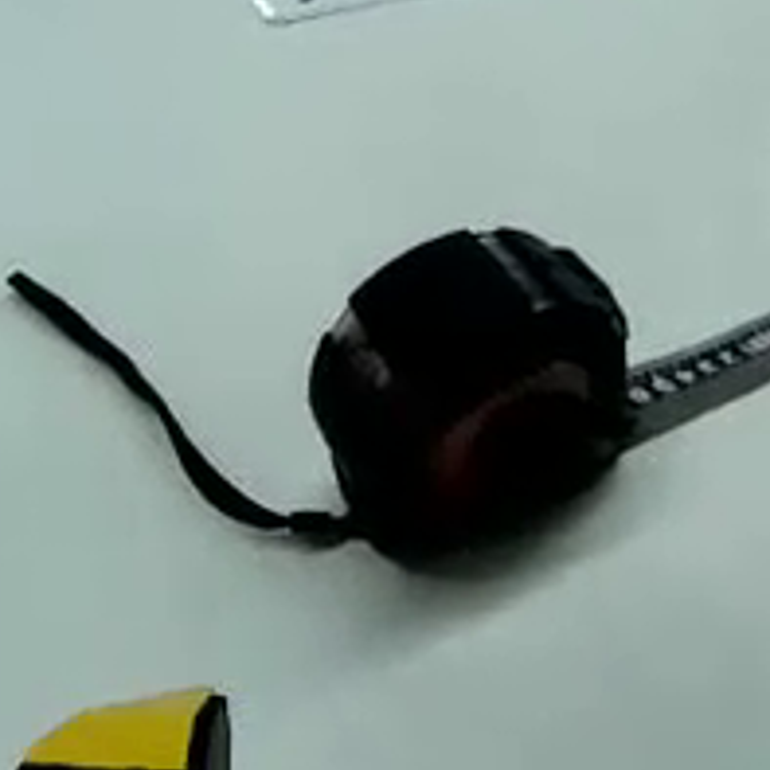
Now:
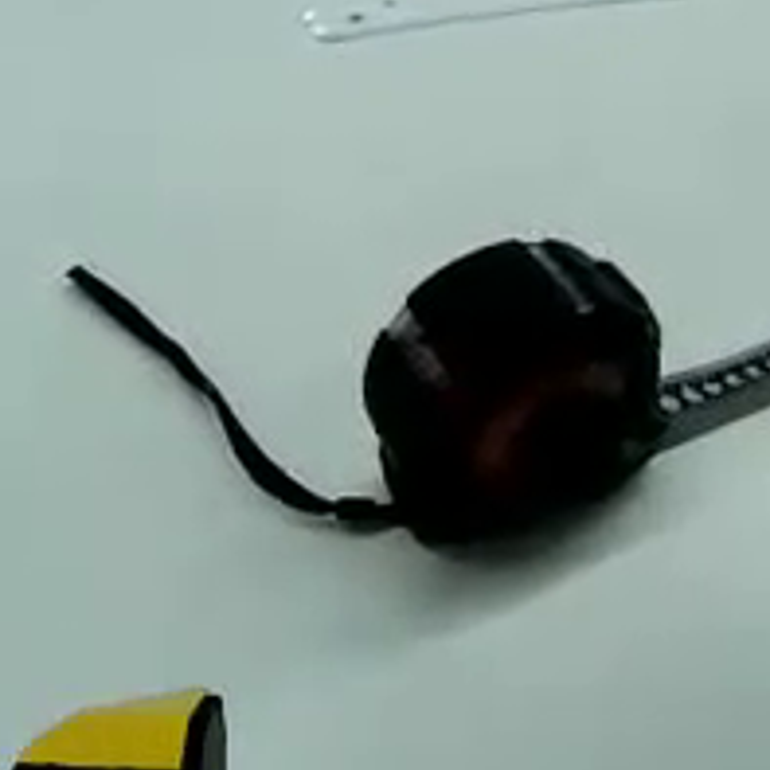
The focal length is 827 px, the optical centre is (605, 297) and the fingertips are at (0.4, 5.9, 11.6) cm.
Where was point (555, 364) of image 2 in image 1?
[513, 365]
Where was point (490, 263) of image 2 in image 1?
[438, 258]
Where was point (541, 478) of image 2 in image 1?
[505, 484]
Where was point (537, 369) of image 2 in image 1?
[494, 371]
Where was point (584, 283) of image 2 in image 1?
[541, 276]
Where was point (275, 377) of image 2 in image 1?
[220, 384]
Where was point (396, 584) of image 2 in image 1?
[362, 595]
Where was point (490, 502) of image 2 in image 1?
[452, 510]
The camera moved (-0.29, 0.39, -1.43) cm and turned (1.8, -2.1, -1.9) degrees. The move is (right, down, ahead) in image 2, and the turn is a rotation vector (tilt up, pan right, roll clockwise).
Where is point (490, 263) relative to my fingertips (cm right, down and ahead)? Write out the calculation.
In image 1: (438, 258)
Lens distortion: too large to triangulate
Estimated depth ≈ 21.8 cm
Right of the camera = (x − centre x) × depth / focal length = (490 − 605) × 21.8 / 827 = -3.0 cm
Down from the camera = (y − centre y) × depth / focal length = (263 − 297) × 21.8 / 827 = -0.9 cm
Offset = (right, down, depth) − fingertips = (-3.0, -0.9, 21.8) − (0.4, 5.9, 11.6) = (-3.4, -6.8, 10.2) cm
Between the fingers? no
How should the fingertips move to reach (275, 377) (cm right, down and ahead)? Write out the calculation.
In image 1: (220, 384)
Lens distortion: too large to triangulate
Estimated depth ≈ 28.0 cm
Right of the camera ≈ -11.9 cm
Down from the camera ≈ 2.9 cm
Offset = (right, down, depth) − fingertips = (-11.9, 2.9, 28.0) − (0.4, 5.9, 11.6) = (-12.3, -3.0, 16.4) cm
Between the fingers? no
